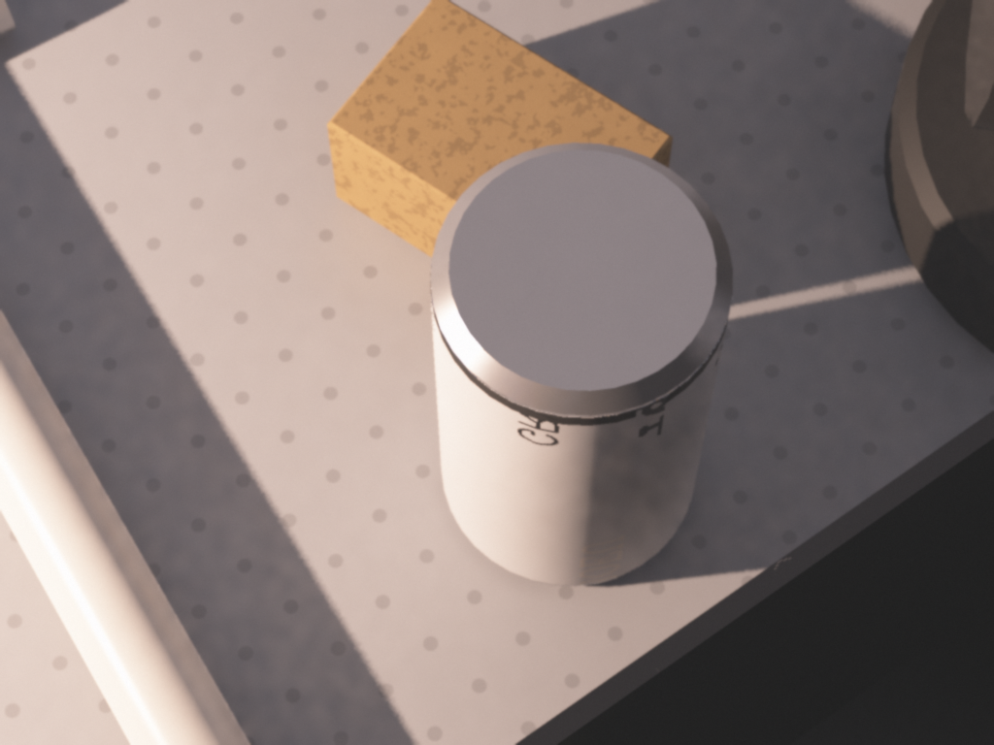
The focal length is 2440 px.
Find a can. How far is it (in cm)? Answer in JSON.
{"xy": [576, 358], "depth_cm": 51.9}
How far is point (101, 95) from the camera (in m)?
0.69
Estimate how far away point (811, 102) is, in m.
0.68
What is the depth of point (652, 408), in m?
0.52
